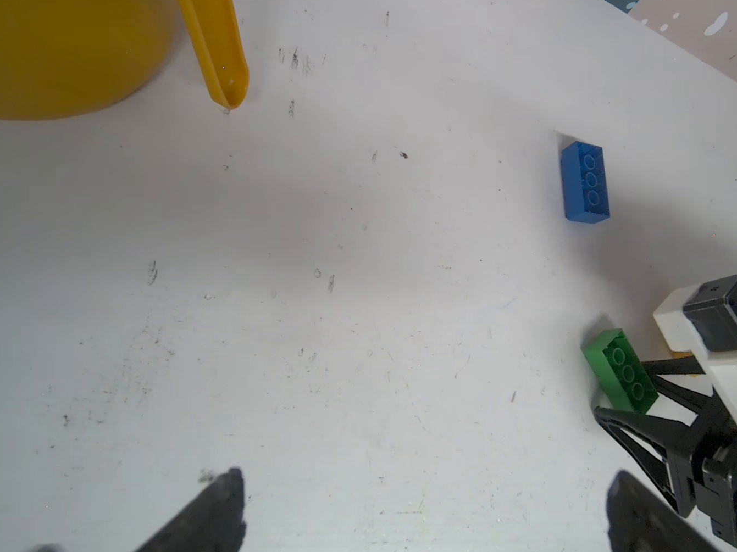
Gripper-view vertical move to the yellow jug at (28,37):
Up.
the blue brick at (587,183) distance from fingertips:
29.9 centimetres.
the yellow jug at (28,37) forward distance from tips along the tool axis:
11.2 centimetres.
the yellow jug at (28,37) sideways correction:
Left: 16.0 centimetres.
